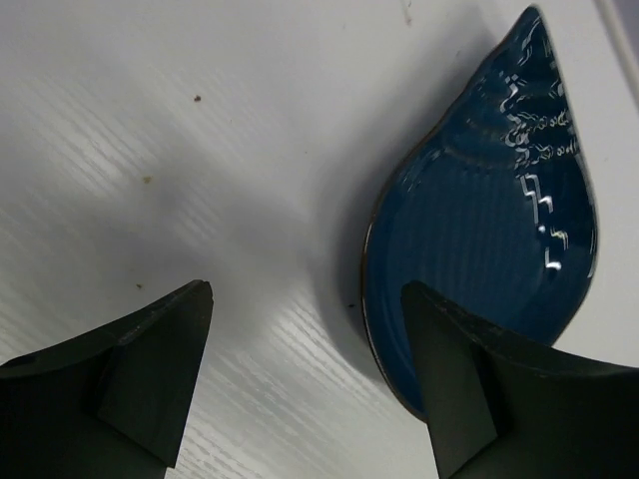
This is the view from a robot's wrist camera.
the navy plate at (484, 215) offset from the jaw tips along pointing direction	0.06 metres
the navy plate lateral side relative to the gripper	right
